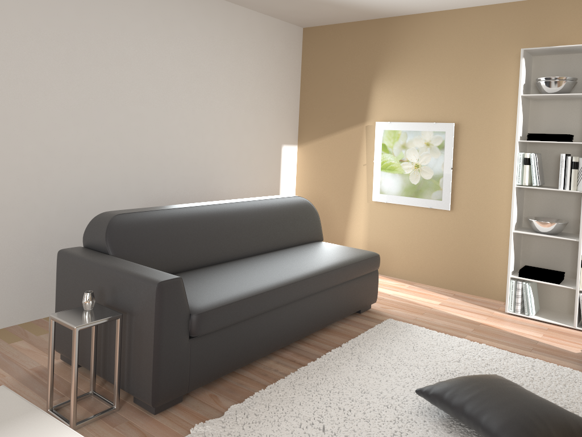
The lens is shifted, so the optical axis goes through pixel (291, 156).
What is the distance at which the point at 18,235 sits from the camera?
3.36 meters

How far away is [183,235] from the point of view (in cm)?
322

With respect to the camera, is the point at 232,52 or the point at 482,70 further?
the point at 232,52

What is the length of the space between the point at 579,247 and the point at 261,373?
257 centimetres

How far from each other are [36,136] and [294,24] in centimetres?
313

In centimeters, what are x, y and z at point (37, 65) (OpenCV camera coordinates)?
(-172, -62, 340)

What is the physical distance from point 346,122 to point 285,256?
7.05 ft

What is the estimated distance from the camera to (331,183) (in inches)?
217

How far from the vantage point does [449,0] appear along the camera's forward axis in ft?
14.4

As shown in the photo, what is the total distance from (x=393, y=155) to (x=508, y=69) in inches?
51.8

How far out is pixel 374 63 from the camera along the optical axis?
518 centimetres

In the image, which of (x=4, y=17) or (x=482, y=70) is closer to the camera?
(x=4, y=17)

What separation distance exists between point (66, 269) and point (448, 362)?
229 centimetres

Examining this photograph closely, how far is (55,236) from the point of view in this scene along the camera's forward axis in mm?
3563

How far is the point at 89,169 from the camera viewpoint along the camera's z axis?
12.3ft

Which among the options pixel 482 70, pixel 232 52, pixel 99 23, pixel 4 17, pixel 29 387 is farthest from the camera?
pixel 232 52

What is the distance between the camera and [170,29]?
4.26 m

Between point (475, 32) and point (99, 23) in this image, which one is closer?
point (99, 23)

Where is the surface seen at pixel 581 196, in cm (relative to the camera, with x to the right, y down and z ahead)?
(234, 32, 403)

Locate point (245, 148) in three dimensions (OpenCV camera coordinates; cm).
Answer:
(-46, -8, 508)

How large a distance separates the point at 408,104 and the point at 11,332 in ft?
12.5

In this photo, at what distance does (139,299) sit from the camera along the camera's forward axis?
2369mm

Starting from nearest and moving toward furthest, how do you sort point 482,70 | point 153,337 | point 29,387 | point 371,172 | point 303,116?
1. point 153,337
2. point 29,387
3. point 482,70
4. point 371,172
5. point 303,116
